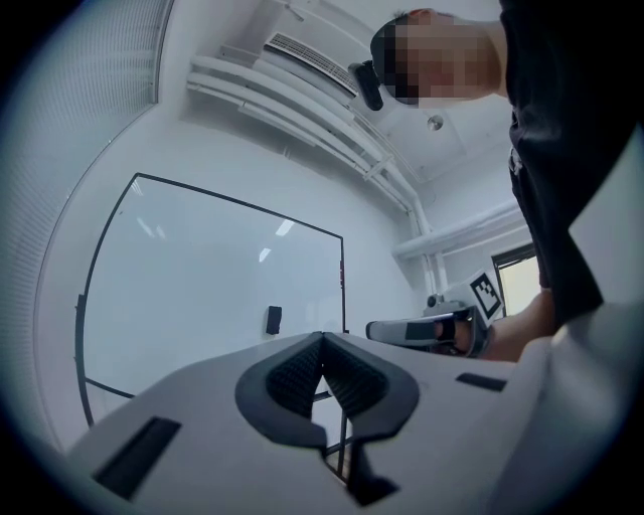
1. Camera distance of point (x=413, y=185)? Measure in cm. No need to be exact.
214 cm.
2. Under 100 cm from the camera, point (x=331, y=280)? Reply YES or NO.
YES.
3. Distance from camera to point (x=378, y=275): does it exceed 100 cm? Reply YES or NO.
YES.
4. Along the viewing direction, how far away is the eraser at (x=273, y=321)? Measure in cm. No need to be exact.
57 cm.
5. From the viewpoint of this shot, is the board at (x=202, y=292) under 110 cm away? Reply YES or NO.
YES.
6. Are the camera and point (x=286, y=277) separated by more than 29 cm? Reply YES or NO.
YES.
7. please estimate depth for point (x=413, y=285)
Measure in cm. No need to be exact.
205 cm.
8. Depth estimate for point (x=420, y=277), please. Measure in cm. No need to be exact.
202 cm.
